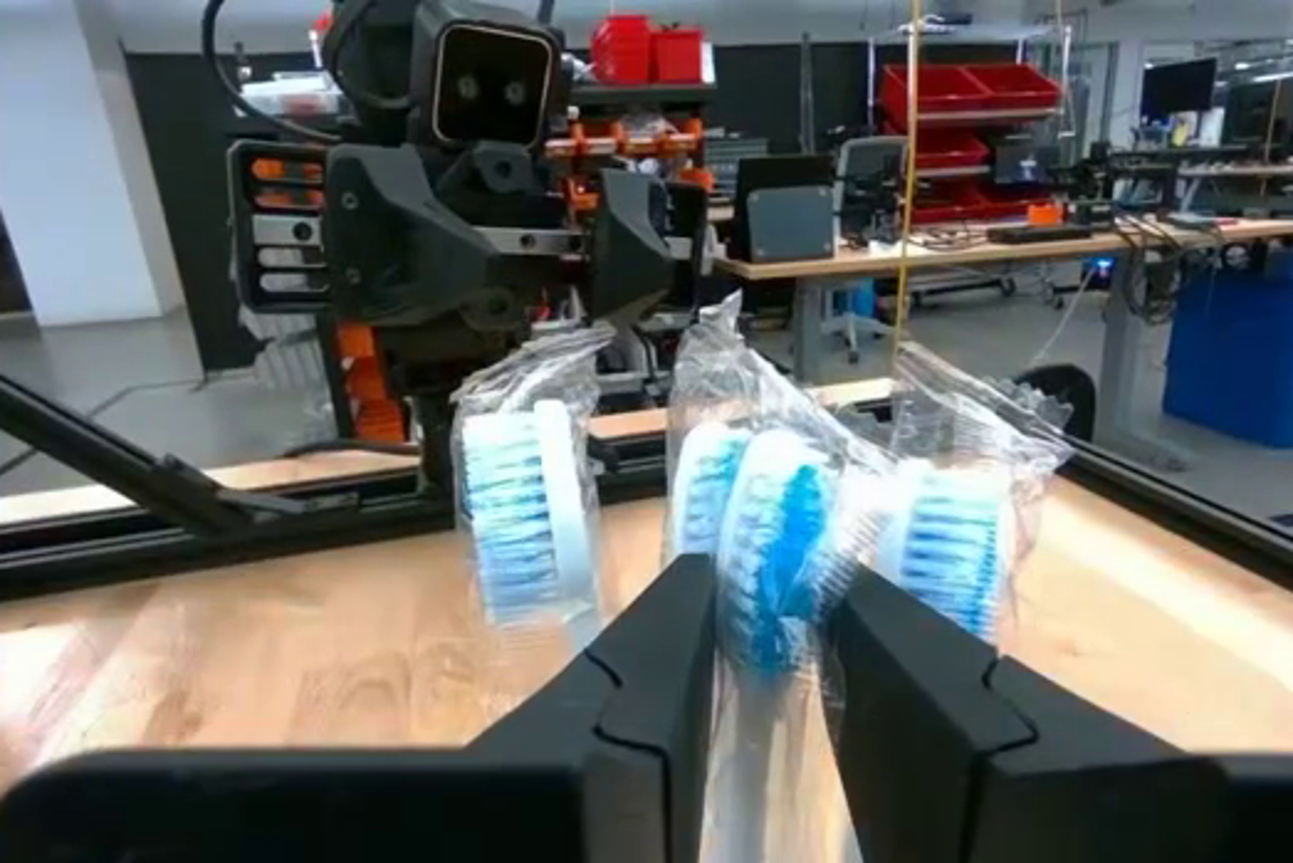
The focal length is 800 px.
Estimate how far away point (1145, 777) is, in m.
0.041
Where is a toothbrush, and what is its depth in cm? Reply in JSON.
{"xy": [945, 545], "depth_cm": 10.3}
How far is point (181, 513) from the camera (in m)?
0.439
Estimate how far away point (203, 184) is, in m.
3.935
